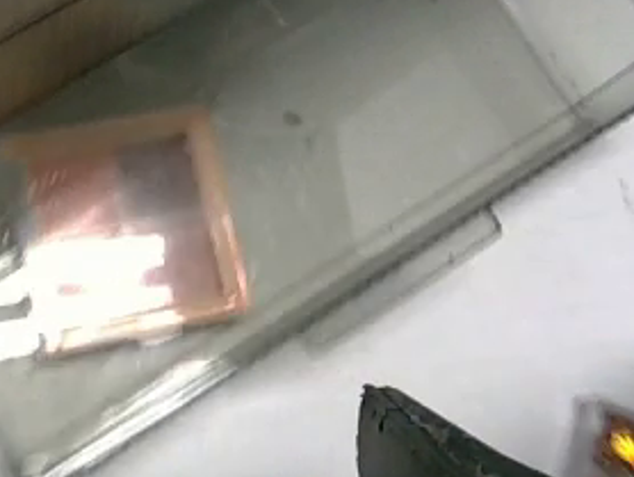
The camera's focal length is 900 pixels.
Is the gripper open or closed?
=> I can't tell, because only one dark piece that may be part of the gripper is visible at the bottom edge.
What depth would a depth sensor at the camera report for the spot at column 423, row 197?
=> It's about 325 mm away.
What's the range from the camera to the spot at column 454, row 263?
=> The camera is 324 mm from the spot at column 454, row 263.
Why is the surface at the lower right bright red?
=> It isn't red; it's white.
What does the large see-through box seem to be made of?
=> Clear plastic or glass
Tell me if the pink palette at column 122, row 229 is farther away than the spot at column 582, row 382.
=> nope
